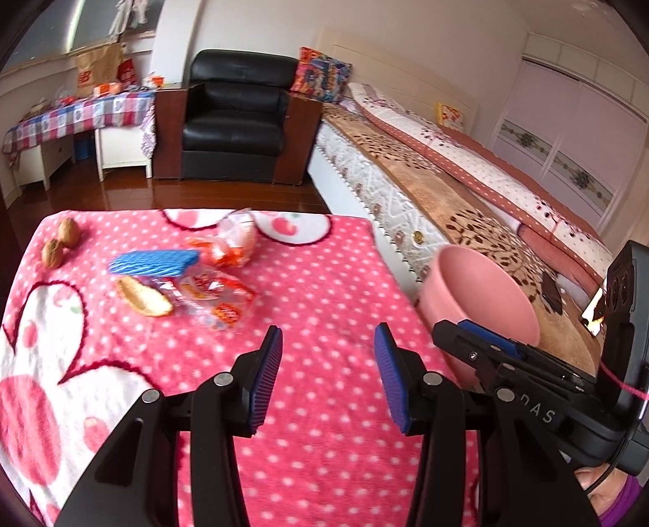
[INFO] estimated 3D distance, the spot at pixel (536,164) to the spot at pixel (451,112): 46in
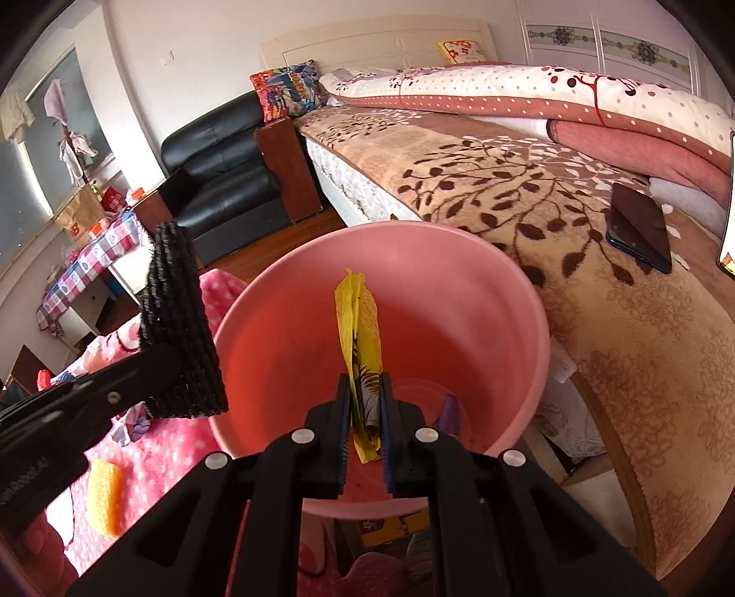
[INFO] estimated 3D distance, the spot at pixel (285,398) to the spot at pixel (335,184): 33in
